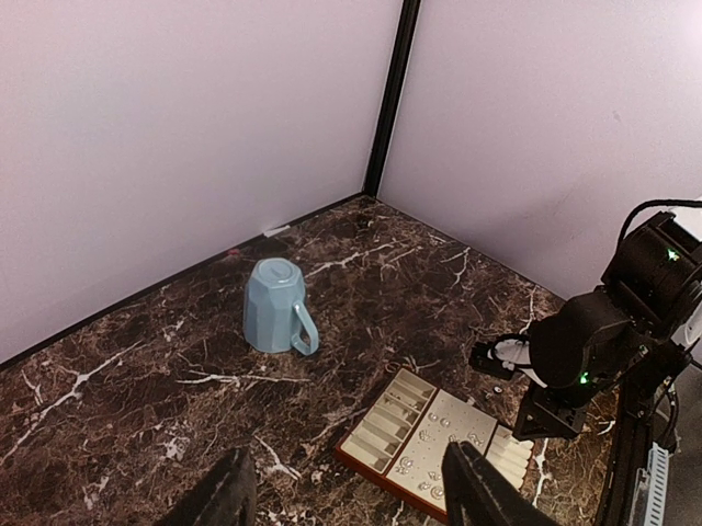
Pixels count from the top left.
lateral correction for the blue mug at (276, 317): Left by 8 cm
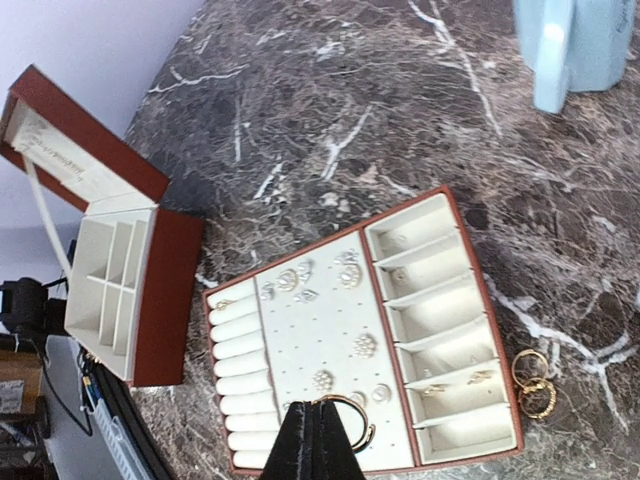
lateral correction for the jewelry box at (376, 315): Right by 4 cm
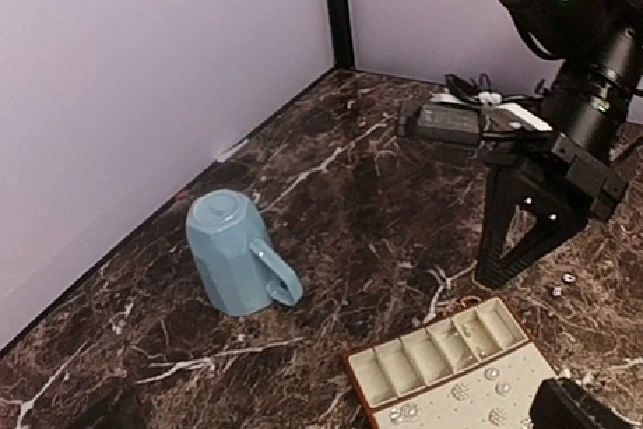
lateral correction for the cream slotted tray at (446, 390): Right by 9 cm
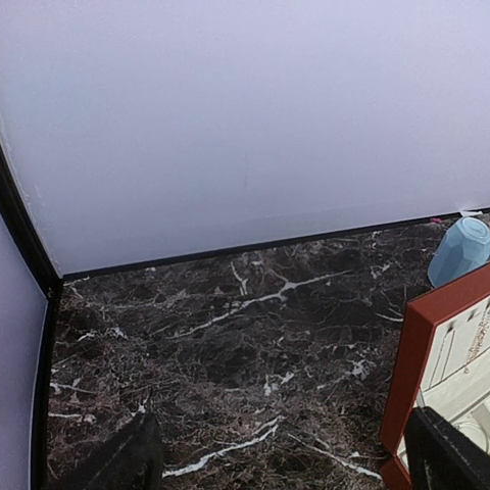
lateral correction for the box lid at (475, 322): Right by 17 cm
